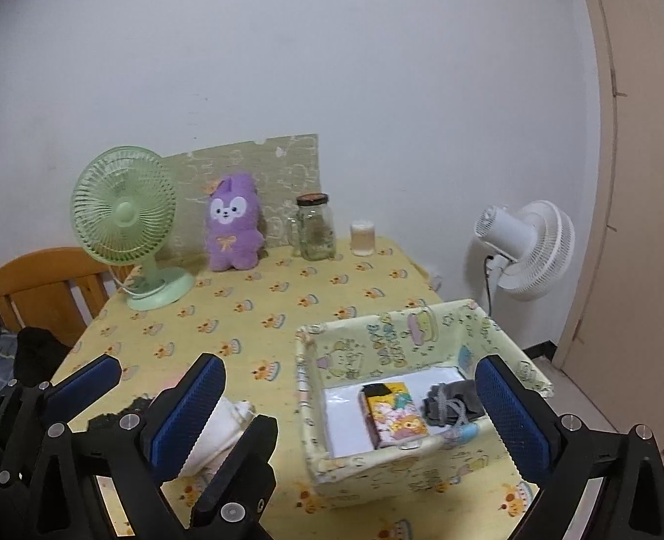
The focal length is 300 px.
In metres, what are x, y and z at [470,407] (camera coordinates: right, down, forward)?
(0.124, 0.125, 0.233)

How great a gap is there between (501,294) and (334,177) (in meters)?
0.73

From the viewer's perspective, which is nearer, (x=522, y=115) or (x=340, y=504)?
(x=340, y=504)

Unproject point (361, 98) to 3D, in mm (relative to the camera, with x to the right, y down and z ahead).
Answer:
(68, -422, 658)

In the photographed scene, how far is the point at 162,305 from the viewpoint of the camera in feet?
1.80

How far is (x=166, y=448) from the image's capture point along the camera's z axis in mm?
63

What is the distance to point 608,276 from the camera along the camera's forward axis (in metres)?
0.80

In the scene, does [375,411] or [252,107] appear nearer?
[375,411]

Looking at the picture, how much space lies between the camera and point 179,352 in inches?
16.44

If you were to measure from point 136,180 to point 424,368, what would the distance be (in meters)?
0.53

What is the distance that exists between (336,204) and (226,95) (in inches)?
15.73

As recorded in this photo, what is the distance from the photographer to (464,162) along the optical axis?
75.7 cm

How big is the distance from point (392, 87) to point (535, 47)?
55.9 cm

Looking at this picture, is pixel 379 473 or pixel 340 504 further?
pixel 340 504

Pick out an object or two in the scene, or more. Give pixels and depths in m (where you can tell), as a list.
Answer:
- wooden chair (42, 286)
- glass jar (315, 226)
- green desk fan (126, 217): 0.425 m
- white floor fan (529, 246): 0.663 m
- small cup (362, 236): 0.676 m
- patterned fabric storage box (390, 340): 0.308 m

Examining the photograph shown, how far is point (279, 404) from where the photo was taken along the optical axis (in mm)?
326

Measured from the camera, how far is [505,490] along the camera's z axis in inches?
7.41

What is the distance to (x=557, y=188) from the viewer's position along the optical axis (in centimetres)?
82.3
